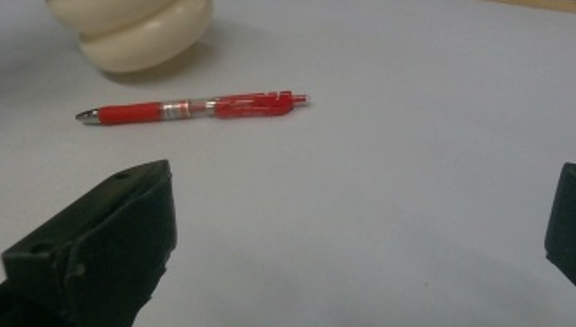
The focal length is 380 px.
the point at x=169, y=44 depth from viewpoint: 272 millimetres
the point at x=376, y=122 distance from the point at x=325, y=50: 103 millimetres
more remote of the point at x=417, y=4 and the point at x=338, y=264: the point at x=417, y=4
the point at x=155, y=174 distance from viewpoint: 82 millimetres
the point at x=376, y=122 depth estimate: 233 millimetres
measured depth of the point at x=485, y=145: 207 millimetres
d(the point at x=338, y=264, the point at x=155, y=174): 105 millimetres
